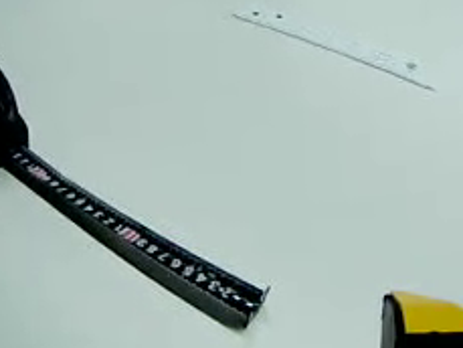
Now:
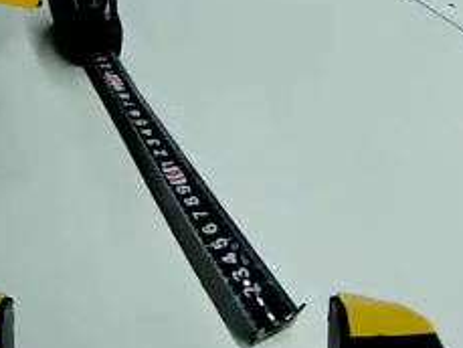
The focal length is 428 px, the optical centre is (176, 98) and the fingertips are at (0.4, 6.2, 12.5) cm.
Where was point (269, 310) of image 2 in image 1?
[246, 300]
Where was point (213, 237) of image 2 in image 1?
[181, 268]
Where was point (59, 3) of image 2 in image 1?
out of view
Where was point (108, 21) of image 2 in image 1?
[13, 121]
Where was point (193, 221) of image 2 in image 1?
[162, 263]
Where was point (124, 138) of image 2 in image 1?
[72, 219]
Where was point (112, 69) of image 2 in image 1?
[31, 163]
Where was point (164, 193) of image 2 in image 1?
[130, 251]
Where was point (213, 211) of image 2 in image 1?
[171, 250]
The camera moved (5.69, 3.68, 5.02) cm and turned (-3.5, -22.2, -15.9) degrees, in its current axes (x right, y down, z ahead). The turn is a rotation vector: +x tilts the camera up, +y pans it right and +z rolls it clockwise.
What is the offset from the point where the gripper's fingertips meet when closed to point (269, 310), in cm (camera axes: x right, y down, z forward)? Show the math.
Match in image 1: (246, 300)
Lens distortion: too large to triangulate
Depth ≈ 17.0 cm
Right of the camera ≈ 4.2 cm
Down from the camera ≈ 9.4 cm
Offset = (right, down, depth) − fingertips = (4.2, 9.4, 17.0) − (0.4, 6.2, 12.5) = (3.8, 3.2, 4.5) cm
Between the fingers? no
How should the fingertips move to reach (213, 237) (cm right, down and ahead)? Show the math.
Match in image 1: (181, 268)
Lens distortion: large, but it mostly cancels out here
With the camera's turn undone = (181, 268) rotated by (3.5, 22.2, 15.9) degrees = (305, 266)
Disparity in x = 305 − 213 = 92 px
Pixels from centre = 305 − 176 = 129 px
Depth = (focal length × move right − pixels from centre × move ahead) / disparity = (428 × 5.69 − 129 × 5.02) / 92 = (2435.32 − 647.58) / 92 = 1787.74 / 92 = 19.4 cm
Right of the camera ≈ 1.8 cm
Down from the camera ≈ 6.6 cm
Offset = (right, down, depth) − fingertips = (1.8, 6.6, 19.4) − (0.4, 6.2, 12.5) = (1.4, 0.4, 6.9) cm
Between the fingers? no
